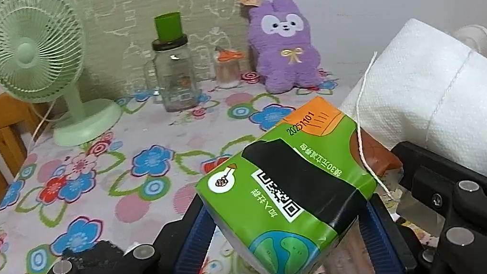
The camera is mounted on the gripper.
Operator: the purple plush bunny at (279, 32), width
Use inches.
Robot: Just about 4.6 in.
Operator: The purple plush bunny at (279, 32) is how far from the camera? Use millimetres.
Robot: Looks like 587 mm.
